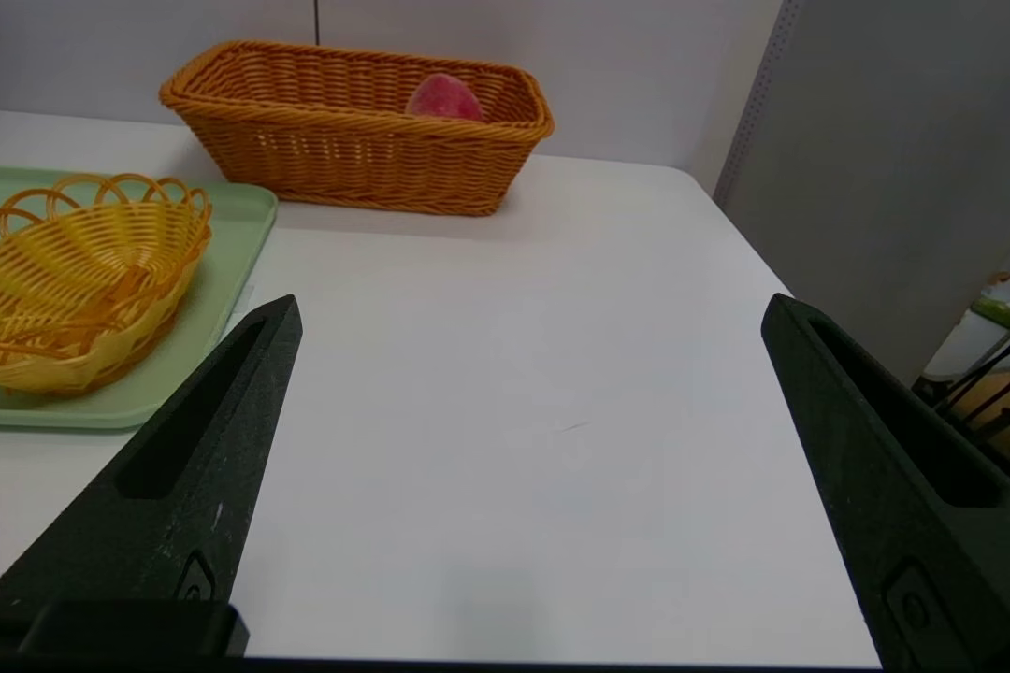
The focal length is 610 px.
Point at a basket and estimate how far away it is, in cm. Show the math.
Position in the image: (291, 108)
Opposite edges: (175, 111), (535, 145)
Size in pixels = √((535 - 175)² + (145 - 111)²) = 362 px
Physical size ≈ 25.5 cm
Distance = focal length × physical size / size in pixels = 610 × 25.5 / 362 = 43.0 cm
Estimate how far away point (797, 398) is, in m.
0.105
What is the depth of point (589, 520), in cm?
27.9
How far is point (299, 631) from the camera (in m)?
0.226
